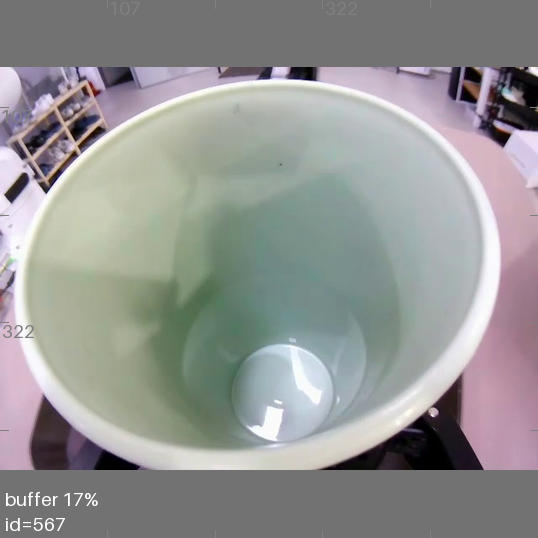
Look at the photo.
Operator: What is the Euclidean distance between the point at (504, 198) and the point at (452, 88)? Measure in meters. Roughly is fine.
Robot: It's about 2.8 m.
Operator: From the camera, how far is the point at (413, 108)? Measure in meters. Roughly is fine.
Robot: Its depth is about 2.0 m.
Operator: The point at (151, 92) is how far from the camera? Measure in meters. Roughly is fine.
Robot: That's 3.0 m.
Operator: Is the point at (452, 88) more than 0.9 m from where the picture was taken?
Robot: Yep.
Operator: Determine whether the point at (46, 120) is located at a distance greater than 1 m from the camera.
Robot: Yep.
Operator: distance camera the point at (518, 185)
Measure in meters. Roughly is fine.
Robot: 0.3 m, roughly.
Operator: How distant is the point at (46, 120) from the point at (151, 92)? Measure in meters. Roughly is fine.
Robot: My estimate is 1.4 m.
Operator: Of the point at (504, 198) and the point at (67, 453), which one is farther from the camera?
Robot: The point at (504, 198) is more distant.
